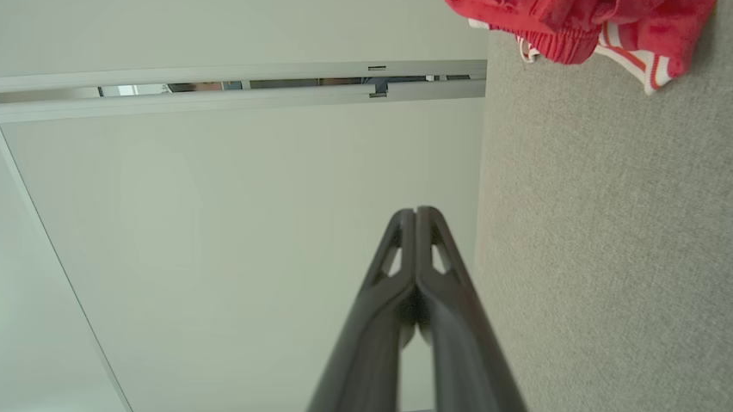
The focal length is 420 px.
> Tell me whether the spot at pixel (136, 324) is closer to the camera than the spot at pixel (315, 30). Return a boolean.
False
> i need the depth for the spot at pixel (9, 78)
Around 33.4 inches
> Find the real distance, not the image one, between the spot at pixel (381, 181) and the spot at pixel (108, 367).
Around 35.6 inches
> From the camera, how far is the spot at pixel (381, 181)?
Around 37.0 inches
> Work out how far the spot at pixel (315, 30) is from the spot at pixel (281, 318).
Around 27.7 inches
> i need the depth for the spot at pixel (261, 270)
Around 41.0 inches
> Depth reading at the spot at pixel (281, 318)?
Around 43.8 inches
